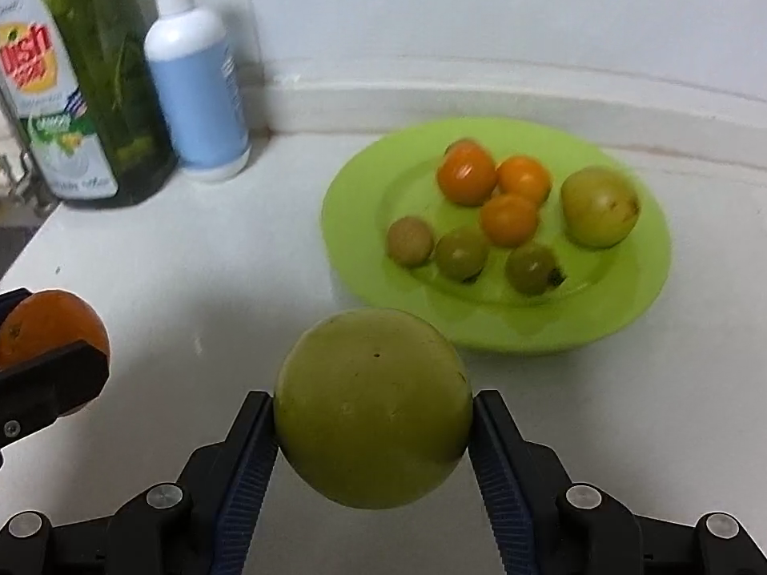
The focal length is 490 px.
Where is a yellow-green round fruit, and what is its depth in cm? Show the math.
Position in the image: (372, 388)
Opposite edges: (275, 409), (471, 409)
Size in pixels = 471 − 275 = 196 px
Real size ≈ 4.3 cm
Depth = focal length × real size / size in pixels = 490 × 4.3 / 196 = 10.8 cm
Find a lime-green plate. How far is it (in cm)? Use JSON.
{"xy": [386, 182], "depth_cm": 33.2}
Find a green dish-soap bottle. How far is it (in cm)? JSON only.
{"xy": [61, 9], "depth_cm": 24.2}
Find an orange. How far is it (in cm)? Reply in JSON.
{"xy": [52, 319], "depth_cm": 12.5}
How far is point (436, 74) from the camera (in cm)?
37.5
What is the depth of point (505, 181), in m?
0.305
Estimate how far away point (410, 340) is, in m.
0.105
